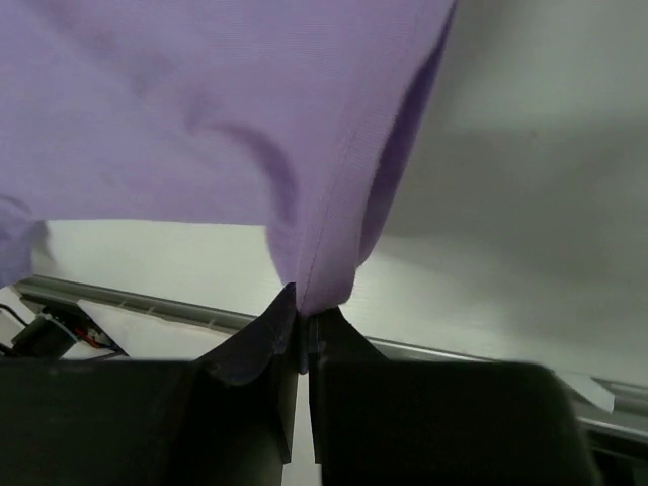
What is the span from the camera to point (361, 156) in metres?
0.119

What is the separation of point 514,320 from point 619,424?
90mm

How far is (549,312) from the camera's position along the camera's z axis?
18.3 cm

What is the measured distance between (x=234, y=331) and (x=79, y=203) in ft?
0.544

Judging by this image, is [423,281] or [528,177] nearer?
[528,177]

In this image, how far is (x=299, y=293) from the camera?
12.7 centimetres

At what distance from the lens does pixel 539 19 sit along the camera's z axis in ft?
0.369

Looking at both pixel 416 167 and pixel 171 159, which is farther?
pixel 171 159

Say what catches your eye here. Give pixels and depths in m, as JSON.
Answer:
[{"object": "purple t-shirt", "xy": [223, 111], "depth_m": 0.184}]

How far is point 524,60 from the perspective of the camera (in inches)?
4.74

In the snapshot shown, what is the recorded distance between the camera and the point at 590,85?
0.386 ft

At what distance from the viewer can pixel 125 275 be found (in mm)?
381

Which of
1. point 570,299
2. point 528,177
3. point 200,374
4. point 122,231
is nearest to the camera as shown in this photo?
point 200,374

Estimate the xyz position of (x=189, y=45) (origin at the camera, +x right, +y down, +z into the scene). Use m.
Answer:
(-0.057, -0.086, 0.166)

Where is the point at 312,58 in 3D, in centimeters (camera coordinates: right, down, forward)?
(-0.4, -7.0, 14.5)

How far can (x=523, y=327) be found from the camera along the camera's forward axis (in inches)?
7.73

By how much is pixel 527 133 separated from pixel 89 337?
1.988 ft

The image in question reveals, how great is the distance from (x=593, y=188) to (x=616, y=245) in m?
0.027
